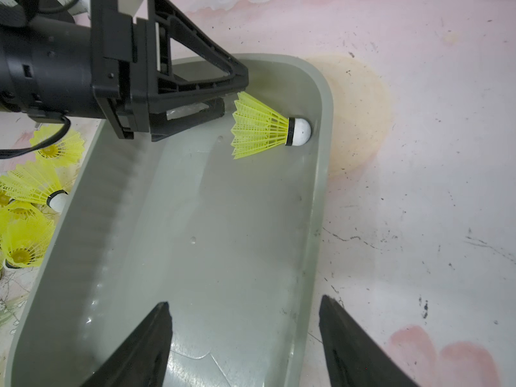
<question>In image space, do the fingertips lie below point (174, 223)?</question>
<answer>Yes.</answer>
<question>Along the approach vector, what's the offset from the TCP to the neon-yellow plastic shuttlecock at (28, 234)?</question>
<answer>170 mm.</answer>
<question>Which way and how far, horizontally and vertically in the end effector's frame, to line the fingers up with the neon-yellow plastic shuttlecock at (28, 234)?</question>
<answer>293 mm left and 94 mm down.</answer>
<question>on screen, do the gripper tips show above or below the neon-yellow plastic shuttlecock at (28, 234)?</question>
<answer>Below.</answer>
